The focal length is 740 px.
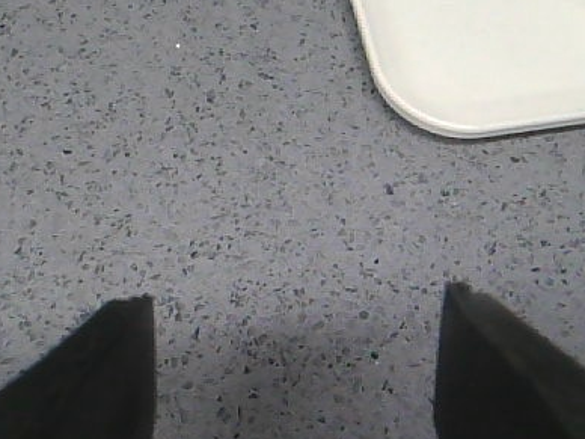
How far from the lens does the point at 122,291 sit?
9.55 inches

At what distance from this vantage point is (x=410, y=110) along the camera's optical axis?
0.873ft

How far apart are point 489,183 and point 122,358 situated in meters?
0.192

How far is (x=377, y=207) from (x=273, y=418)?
8.0 centimetres

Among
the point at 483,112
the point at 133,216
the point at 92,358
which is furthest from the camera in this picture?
the point at 483,112

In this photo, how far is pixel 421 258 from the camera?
0.835 feet

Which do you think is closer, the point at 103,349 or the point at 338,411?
the point at 103,349

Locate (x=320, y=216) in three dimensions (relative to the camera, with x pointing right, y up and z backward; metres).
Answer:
(0.010, 0.001, -0.258)

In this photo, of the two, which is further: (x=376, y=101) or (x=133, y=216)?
(x=376, y=101)

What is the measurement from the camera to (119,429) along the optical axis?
102mm

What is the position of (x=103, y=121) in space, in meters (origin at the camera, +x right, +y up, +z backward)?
(-0.069, 0.036, -0.268)

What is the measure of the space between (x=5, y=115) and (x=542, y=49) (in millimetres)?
208

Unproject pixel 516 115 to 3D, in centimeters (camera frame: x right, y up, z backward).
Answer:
(8.5, 4.0, -27.9)

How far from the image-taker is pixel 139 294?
242mm

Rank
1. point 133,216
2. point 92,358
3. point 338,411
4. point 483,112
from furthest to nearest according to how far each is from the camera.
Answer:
point 483,112, point 133,216, point 338,411, point 92,358

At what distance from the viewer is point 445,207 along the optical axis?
263 millimetres

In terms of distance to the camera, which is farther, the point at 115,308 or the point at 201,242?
the point at 201,242

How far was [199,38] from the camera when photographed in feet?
0.939

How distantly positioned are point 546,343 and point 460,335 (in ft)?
0.045

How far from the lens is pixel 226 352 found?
236 mm

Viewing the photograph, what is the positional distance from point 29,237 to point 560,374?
7.80 inches

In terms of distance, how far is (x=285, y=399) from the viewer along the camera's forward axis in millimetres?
232

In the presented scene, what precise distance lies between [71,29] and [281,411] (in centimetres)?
16.4
